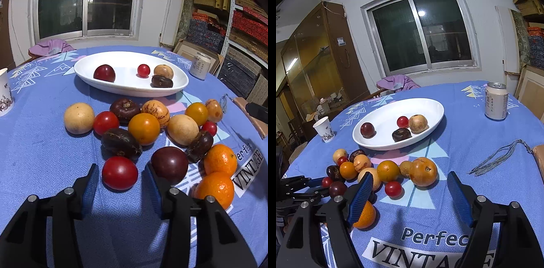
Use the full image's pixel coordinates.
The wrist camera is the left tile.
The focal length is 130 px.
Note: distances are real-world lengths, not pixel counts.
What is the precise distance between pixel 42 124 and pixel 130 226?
0.176m

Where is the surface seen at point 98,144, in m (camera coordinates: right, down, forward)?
(-0.042, 0.012, 0.146)

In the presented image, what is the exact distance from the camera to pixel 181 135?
5.92 inches

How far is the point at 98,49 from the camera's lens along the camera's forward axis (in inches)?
17.05

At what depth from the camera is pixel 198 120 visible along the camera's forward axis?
169 millimetres

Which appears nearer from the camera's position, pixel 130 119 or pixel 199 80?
pixel 130 119

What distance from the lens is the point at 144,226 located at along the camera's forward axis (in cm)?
9.3

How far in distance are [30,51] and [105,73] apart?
1.031m

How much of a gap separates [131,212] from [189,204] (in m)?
0.060

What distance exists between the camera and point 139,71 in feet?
0.840

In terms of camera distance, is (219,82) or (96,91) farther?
(219,82)

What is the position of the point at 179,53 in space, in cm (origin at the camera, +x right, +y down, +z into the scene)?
(57.5, -97.0, 123.9)

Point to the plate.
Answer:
[181, 82]

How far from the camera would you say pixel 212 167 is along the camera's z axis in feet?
0.391

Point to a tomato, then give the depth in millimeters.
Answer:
[119,173], 100 millimeters

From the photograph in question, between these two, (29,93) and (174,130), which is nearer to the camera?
(174,130)

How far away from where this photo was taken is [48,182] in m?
0.102

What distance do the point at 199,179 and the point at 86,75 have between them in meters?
0.274

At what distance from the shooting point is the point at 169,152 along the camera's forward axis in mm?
114
